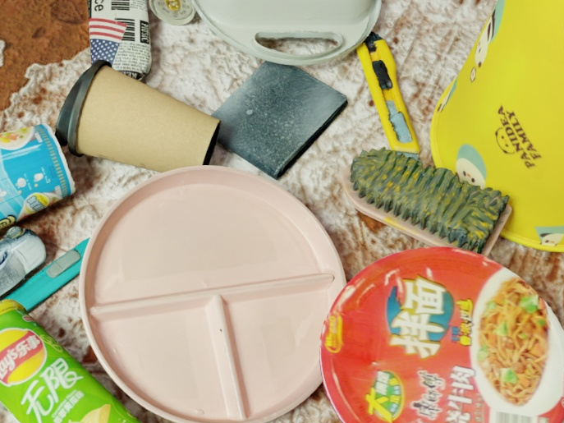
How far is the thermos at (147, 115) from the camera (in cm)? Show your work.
Edge pixels: (68, 93), (208, 163)
Physical size across the view ≈ 14.7 cm
Size in pixels = √((208 - 68)² + (163 - 93)²) = 157 px
Focal length ≈ 750 px
Distance from the camera = focal length × physical size / size in pixels = 750 × 14.7 / 157 = 70.2 cm
